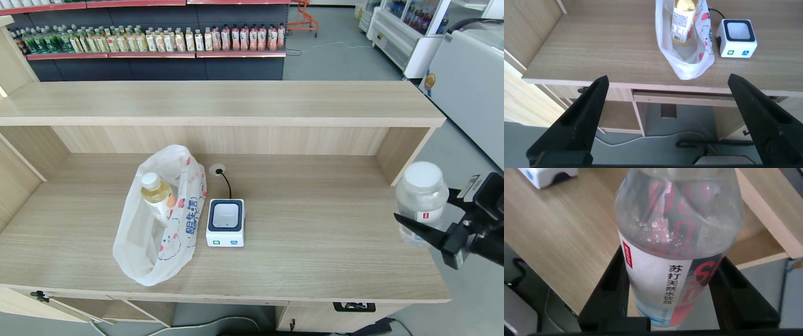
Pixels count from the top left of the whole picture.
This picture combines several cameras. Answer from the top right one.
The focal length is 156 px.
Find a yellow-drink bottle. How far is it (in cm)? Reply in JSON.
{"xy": [681, 21], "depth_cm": 46.5}
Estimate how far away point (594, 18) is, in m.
0.625
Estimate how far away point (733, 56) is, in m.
0.499
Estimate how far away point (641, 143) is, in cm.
107.7
